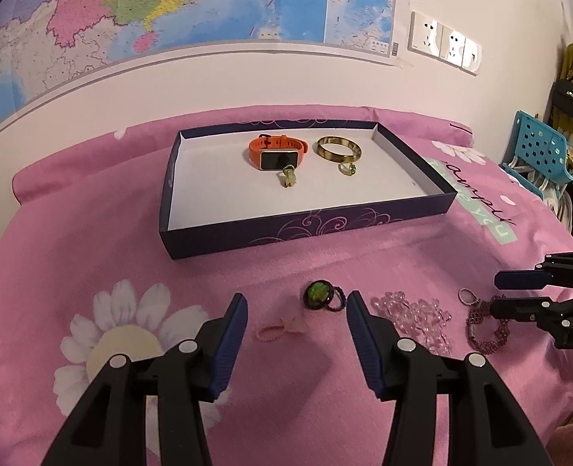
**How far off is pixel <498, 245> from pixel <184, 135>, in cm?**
Approximately 41.0 centimeters

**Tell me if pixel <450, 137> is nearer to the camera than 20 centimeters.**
No

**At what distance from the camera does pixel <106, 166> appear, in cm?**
Approximately 31.0 centimeters

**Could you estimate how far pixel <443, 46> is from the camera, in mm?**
Approximately 332 millimeters

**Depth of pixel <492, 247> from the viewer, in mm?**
Approximately 209 millimeters

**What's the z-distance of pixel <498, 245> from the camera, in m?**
Approximately 0.210 meters

